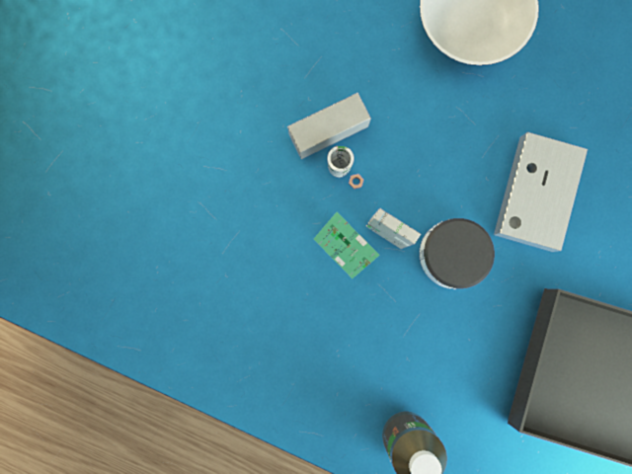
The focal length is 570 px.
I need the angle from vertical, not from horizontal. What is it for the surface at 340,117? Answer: about 90 deg
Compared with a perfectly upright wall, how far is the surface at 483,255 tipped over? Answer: about 90 deg
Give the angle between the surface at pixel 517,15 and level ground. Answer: about 51 deg
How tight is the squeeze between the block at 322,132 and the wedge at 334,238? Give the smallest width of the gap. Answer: about 9 cm
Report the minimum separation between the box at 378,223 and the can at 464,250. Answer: about 2 cm
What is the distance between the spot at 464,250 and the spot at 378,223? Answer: about 12 cm
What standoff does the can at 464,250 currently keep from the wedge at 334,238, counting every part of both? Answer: about 6 cm
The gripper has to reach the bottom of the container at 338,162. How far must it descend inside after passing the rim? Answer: about 5 cm
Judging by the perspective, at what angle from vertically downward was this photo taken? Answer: about 4 deg
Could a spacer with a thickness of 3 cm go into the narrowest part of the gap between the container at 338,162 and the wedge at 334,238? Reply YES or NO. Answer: YES
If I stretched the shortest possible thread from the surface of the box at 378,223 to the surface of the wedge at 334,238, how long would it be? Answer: about 2 cm
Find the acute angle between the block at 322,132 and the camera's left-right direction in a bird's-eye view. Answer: about 26 deg
